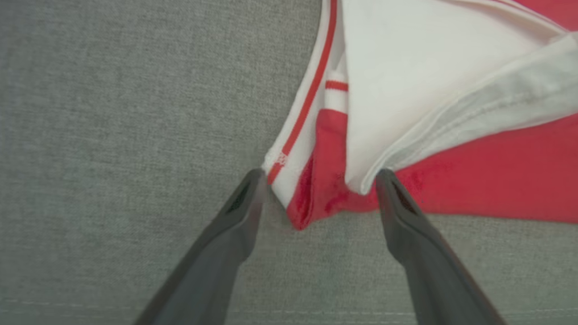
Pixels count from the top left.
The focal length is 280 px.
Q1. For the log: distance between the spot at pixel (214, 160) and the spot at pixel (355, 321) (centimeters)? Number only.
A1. 10.6

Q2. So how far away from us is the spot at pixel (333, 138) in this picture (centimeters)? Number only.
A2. 11.4

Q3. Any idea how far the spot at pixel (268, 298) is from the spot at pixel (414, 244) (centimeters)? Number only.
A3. 8.3

